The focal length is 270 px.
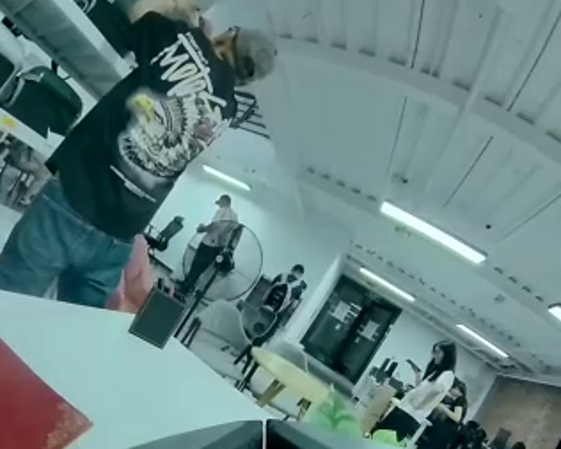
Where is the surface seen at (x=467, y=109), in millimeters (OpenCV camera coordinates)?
(1284, -851, 1678)

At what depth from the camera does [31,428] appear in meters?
0.11

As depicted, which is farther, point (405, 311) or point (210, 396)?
point (405, 311)

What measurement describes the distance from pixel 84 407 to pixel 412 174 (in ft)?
10.88

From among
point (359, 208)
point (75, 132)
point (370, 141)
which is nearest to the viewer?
point (75, 132)

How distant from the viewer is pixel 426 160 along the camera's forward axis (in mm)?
2638

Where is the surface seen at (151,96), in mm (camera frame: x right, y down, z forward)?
(-340, -362, 684)

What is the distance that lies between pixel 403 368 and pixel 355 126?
3814 millimetres

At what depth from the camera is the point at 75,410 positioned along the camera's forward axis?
160mm

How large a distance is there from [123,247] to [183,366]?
0.46 meters

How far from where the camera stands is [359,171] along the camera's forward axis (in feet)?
11.56

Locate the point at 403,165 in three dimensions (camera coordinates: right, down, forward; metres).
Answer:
(1.362, -0.685, 2.929)

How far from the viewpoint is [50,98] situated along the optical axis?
0.87 meters

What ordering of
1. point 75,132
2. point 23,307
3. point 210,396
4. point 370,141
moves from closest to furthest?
point 23,307 → point 210,396 → point 75,132 → point 370,141

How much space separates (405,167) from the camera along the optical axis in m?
2.94

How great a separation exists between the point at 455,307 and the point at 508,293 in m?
1.28

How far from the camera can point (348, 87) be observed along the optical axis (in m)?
2.47

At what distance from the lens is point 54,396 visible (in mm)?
158

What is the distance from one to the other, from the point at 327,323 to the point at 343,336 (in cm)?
34.6

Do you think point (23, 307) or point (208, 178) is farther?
point (208, 178)

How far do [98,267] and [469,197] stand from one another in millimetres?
3229

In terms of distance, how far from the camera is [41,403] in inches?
5.53

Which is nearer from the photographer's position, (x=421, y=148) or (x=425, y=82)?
(x=425, y=82)
